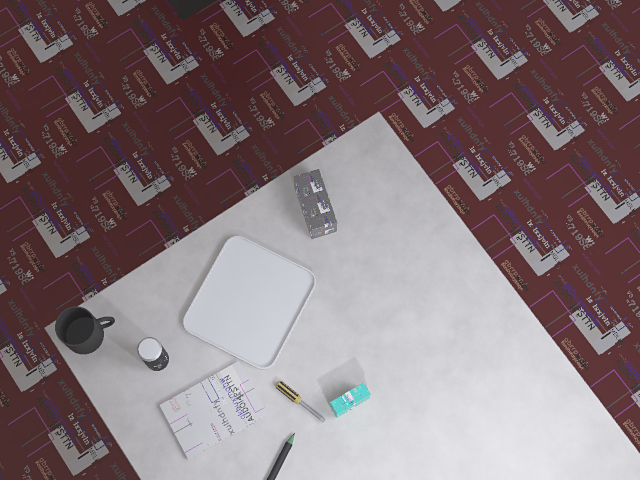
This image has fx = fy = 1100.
Give me the direct distance from the spot at pixel x=233, y=260 to the can near x=153, y=354. Give it in feet. Roughly is fine.
1 foot

From where this photo was taken, how far away is the can near x=153, y=354?
A: 4 feet B: 8 feet
B: 8 feet

The spot at pixel x=240, y=426 from the tray near x=250, y=302, distance? Give it in feet. Roughly is fine.
1 foot

How far does the camera sit from the book near x=213, y=410?
A: 8 feet B: 13 feet
A: 8 feet

Estimate the distance between the camera and the spot at pixel x=245, y=179.
A: 11 feet B: 20 feet
A: 11 feet

Judge whether the tray near x=250, y=302 lies more than 20 feet away from the camera.
A: Yes B: No
B: No

